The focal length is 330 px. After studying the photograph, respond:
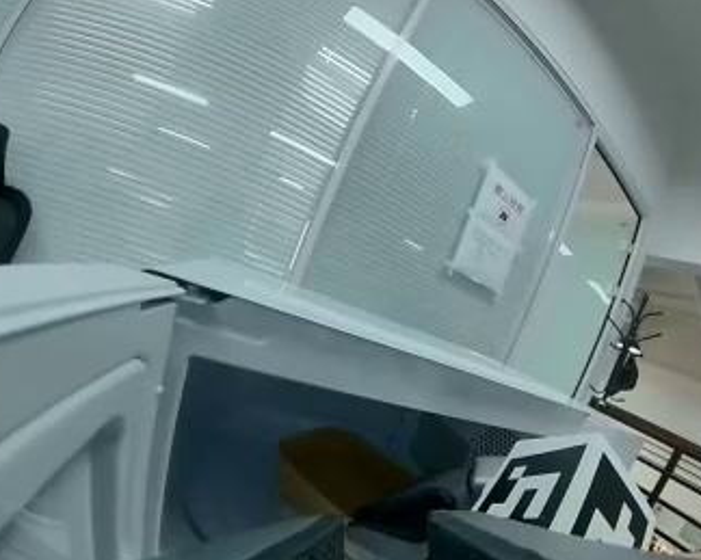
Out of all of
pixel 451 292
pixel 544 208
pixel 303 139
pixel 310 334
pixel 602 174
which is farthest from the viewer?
pixel 602 174

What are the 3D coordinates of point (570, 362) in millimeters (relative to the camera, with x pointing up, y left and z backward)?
(-461, -1364, -1718)

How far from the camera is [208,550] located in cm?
6.4

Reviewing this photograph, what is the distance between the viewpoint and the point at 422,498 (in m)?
0.199

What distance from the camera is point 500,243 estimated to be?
4.296 feet

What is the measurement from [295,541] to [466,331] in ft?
4.382

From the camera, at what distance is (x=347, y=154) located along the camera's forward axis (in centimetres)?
102.3

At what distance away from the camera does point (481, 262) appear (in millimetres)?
1283

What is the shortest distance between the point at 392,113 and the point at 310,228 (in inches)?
18.66

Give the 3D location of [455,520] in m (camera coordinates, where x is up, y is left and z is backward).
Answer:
(-0.067, -0.029, -0.072)

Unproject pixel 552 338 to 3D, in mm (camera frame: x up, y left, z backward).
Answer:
(-287, -1125, -1599)

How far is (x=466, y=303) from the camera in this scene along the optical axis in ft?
4.194

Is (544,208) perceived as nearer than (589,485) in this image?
No

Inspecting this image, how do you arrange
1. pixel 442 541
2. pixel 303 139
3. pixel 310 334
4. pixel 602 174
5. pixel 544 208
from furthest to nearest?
pixel 602 174 → pixel 544 208 → pixel 303 139 → pixel 310 334 → pixel 442 541

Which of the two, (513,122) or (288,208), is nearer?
(288,208)

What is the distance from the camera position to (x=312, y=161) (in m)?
0.986

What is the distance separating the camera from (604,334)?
1.801 m

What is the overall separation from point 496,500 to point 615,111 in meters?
2.346

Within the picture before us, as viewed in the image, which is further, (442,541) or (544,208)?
(544,208)

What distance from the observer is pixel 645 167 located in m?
1.751

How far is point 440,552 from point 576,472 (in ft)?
0.233

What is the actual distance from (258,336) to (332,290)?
2.957 ft

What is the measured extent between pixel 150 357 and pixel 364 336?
10.1 centimetres
